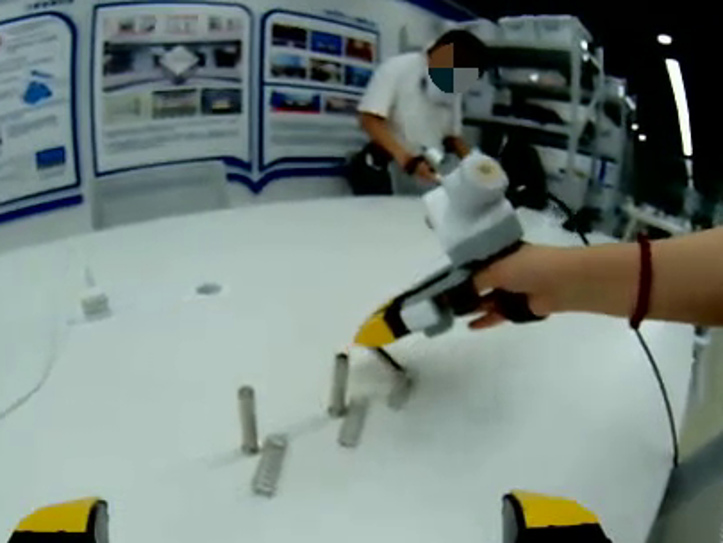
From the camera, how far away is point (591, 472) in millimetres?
254

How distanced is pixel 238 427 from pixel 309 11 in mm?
2698

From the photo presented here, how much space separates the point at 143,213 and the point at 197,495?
100.8 centimetres

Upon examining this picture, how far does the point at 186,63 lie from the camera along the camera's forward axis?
5.893 ft

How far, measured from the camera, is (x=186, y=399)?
0.303m

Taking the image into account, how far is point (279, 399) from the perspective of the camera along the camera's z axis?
322mm

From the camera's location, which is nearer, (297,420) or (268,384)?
(297,420)

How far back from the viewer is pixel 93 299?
0.398 meters

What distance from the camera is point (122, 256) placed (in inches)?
26.16

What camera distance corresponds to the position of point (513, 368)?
1.325 feet

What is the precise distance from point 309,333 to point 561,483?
31.7 centimetres

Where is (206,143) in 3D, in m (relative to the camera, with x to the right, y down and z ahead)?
(-0.896, -0.797, 2.055)

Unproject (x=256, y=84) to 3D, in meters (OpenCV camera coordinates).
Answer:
(-0.608, -1.198, 2.121)

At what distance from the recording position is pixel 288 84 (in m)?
2.261

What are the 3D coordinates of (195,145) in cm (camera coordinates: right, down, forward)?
(-95.1, -78.2, 201.9)

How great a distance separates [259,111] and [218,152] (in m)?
0.378

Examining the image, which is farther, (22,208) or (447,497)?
(22,208)

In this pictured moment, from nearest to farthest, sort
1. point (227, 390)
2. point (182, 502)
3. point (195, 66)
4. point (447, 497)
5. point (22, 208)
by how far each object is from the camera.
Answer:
1. point (182, 502)
2. point (447, 497)
3. point (227, 390)
4. point (22, 208)
5. point (195, 66)

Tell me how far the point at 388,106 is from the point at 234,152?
115.0cm

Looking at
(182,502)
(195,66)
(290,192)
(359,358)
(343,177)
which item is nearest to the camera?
(182,502)

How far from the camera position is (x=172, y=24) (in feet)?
5.399

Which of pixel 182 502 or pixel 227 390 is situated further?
pixel 227 390

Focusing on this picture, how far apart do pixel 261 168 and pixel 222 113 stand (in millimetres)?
459
